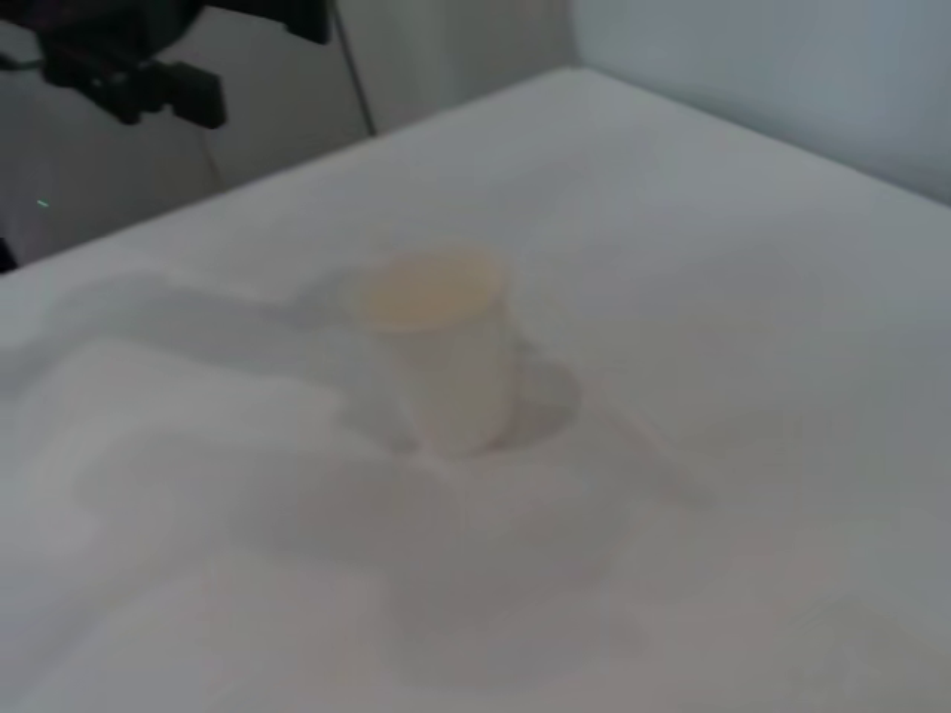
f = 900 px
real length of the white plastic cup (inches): 3.7
